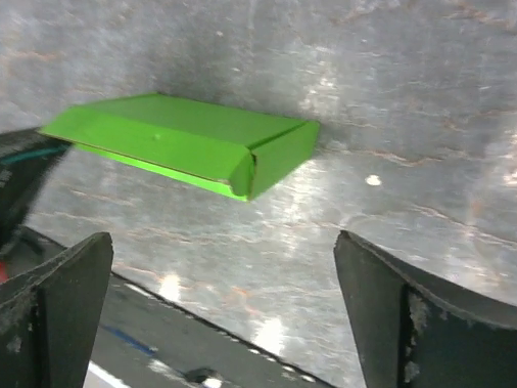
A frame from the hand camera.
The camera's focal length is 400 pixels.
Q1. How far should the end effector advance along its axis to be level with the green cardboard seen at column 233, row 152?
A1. Looking down the gripper's axis, the fingertips are behind the green cardboard seen at column 233, row 152 by 4.6 cm.

